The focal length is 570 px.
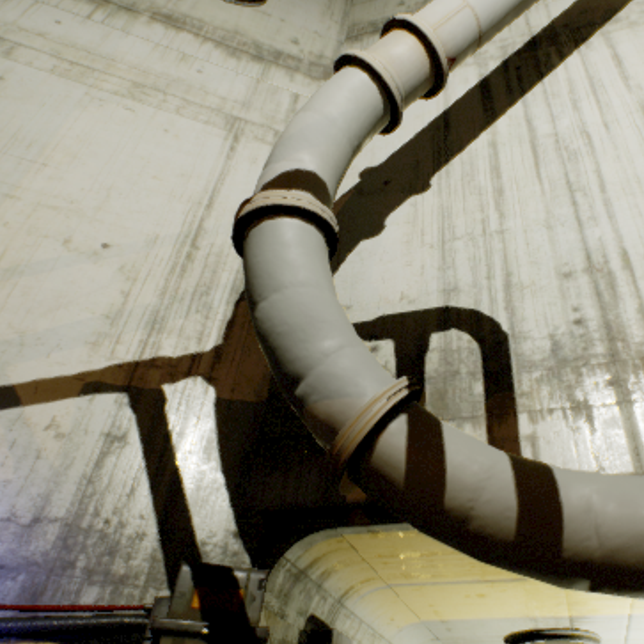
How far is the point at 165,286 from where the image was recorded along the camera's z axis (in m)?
4.43

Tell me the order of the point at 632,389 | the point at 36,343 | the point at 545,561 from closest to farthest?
the point at 545,561 → the point at 632,389 → the point at 36,343

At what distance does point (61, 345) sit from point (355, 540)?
2.26 metres

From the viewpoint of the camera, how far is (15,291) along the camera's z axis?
13.5 ft

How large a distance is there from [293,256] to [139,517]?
67.6 inches

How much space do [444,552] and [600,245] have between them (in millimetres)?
2366

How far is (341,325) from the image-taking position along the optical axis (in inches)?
118

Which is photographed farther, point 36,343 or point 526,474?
point 36,343

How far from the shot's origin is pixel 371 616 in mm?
4473

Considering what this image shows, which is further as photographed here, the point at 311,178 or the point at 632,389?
the point at 311,178

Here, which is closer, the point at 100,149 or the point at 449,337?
the point at 449,337

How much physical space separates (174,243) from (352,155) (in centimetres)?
163

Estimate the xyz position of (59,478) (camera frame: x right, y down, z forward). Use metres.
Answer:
(-1.44, 0.88, 3.43)

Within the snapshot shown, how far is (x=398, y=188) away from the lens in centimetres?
508

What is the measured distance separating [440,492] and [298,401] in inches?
33.2

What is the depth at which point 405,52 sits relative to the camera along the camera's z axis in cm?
408

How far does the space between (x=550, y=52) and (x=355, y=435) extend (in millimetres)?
5125

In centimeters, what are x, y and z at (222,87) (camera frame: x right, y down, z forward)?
(-99, -245, 619)

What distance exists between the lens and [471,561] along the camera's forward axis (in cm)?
362

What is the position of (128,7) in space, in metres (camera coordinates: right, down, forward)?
(-2.05, -3.43, 6.62)

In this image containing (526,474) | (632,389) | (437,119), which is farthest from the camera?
(437,119)

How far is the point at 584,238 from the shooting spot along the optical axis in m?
3.91

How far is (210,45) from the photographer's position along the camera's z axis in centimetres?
662
